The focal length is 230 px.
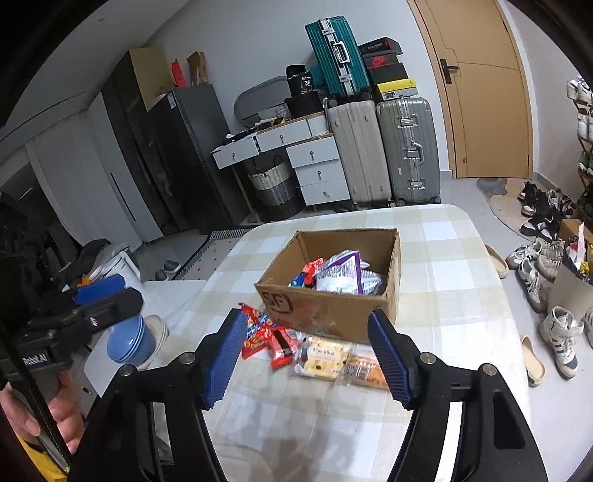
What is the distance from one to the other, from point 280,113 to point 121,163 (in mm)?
2397

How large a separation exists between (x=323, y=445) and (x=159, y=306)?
2.753ft

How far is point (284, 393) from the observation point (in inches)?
12.08

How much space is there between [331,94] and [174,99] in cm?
140.1

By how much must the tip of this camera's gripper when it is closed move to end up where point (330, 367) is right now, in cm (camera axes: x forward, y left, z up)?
(17.6, -3.3, -12.4)

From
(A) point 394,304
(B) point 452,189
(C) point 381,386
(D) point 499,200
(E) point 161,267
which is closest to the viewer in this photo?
(C) point 381,386

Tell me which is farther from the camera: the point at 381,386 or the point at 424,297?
the point at 424,297

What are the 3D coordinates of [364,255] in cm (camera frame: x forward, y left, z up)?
(41.7, -10.6, 0.4)

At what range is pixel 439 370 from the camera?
0.210ft

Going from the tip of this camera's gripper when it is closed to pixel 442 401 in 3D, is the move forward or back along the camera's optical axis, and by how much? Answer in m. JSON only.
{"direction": "back", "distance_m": 0.079}

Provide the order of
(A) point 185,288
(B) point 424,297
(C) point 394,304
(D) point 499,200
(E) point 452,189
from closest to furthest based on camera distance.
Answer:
1. (C) point 394,304
2. (B) point 424,297
3. (A) point 185,288
4. (D) point 499,200
5. (E) point 452,189

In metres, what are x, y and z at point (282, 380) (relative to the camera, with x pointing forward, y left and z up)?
(0.325, 0.039, -0.197)

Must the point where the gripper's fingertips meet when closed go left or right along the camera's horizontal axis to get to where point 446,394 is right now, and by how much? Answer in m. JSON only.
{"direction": "right", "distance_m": 0.043}

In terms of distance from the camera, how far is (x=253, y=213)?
219.4cm

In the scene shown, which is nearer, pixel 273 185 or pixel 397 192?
pixel 397 192

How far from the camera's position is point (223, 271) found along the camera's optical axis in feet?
2.10

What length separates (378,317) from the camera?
101mm

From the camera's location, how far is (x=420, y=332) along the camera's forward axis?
12.57 inches

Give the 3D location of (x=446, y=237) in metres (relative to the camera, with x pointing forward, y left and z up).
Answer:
(0.473, -0.333, 0.047)

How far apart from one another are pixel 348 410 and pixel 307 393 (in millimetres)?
68

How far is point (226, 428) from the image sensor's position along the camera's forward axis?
26.8cm

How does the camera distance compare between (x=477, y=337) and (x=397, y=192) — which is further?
(x=397, y=192)

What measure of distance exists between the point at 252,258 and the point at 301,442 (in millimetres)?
506

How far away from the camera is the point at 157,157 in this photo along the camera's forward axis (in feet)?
6.47

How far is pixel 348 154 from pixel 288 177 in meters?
0.62

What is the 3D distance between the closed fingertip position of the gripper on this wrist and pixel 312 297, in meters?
0.18

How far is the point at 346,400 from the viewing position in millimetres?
271
